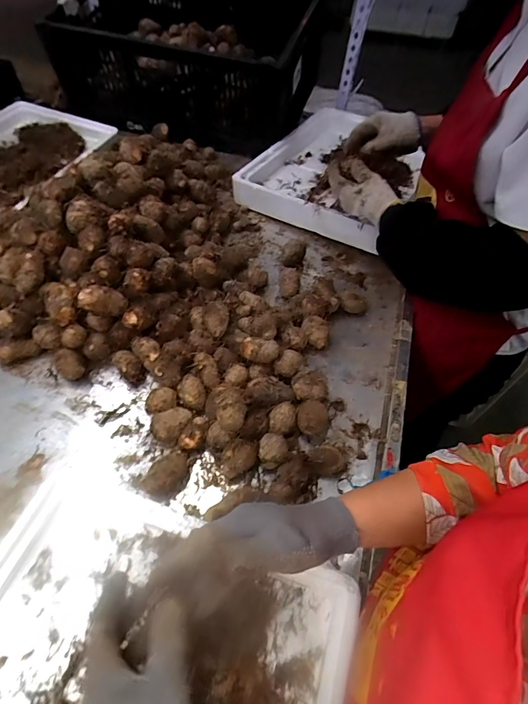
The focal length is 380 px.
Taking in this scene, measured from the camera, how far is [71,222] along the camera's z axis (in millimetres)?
567

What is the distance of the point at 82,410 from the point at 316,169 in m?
0.714

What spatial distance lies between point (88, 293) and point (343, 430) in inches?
16.28

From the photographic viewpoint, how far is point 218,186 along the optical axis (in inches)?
33.96

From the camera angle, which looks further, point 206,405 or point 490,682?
point 206,405

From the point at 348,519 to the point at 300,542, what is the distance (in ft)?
0.180

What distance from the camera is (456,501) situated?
1.080 feet

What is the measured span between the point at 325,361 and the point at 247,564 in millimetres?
382

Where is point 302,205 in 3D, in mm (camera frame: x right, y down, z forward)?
(76, -289, 752)

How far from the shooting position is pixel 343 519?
0.328 metres

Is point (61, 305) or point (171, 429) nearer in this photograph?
point (171, 429)

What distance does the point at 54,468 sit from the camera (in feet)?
1.634

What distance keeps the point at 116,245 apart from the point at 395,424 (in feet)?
1.568

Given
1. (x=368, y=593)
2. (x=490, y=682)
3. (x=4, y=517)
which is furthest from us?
(x=4, y=517)

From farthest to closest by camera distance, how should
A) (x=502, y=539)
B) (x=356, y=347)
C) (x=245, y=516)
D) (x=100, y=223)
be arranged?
(x=356, y=347)
(x=100, y=223)
(x=245, y=516)
(x=502, y=539)

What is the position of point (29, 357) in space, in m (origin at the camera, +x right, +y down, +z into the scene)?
(-0.367, 0.009, 0.597)

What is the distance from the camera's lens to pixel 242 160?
3.046ft

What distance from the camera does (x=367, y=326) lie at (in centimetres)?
66.0

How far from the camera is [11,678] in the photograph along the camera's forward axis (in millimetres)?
365

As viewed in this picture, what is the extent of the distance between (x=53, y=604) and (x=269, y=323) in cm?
42.7

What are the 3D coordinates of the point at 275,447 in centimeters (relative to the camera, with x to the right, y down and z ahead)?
(1.4, 12.4, 49.5)

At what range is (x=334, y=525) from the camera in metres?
0.321
